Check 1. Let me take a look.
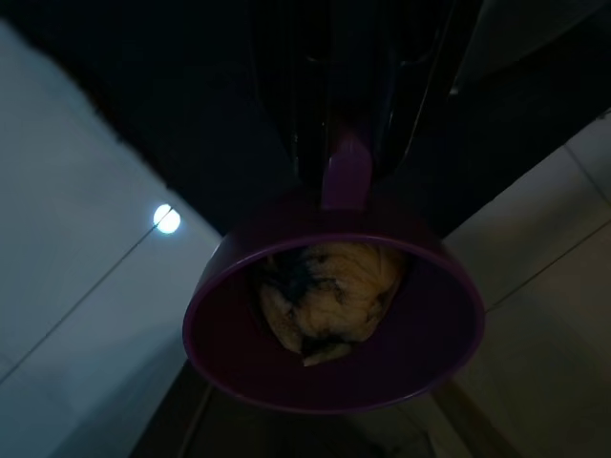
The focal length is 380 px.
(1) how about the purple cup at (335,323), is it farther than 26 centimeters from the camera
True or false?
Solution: false
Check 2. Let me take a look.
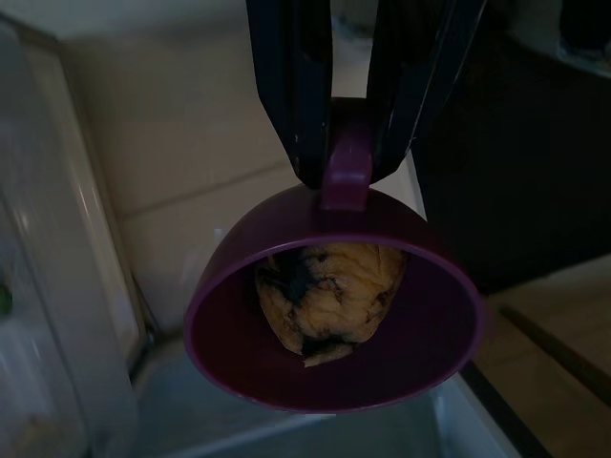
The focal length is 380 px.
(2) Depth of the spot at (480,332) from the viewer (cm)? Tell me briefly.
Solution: Approximately 10.6 centimeters.
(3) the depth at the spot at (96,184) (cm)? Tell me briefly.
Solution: 59.6 centimeters from the camera.
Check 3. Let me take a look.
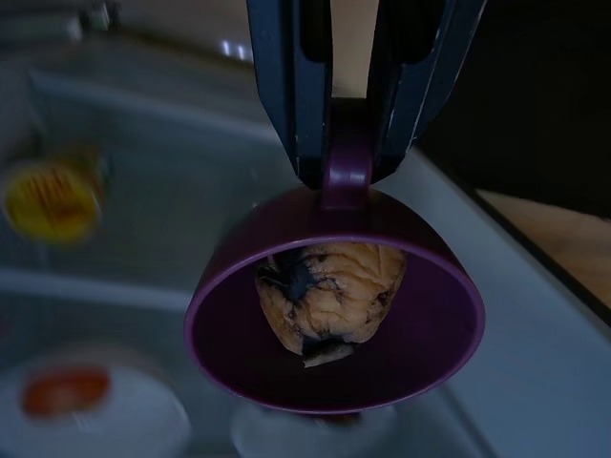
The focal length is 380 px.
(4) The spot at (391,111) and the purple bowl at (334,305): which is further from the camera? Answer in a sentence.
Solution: The purple bowl at (334,305) is farther.
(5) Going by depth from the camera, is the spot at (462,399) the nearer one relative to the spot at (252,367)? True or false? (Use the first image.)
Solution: false
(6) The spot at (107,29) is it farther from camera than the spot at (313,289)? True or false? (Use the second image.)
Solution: true
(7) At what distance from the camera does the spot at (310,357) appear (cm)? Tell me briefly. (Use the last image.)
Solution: Approximately 13.3 centimeters.
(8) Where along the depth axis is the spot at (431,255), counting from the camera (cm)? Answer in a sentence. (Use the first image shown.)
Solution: It's roughly 9.3 centimeters from the lens.
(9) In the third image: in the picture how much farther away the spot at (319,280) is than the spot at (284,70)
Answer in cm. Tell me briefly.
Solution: About 4.8 centimeters further away.
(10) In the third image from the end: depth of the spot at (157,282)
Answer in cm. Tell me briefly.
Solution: 73.1 centimeters, roughly.
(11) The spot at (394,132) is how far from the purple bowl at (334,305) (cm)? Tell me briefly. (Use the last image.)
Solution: roughly 6.2 centimeters
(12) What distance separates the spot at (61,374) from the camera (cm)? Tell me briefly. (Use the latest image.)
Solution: Depth: 29.9 centimeters.
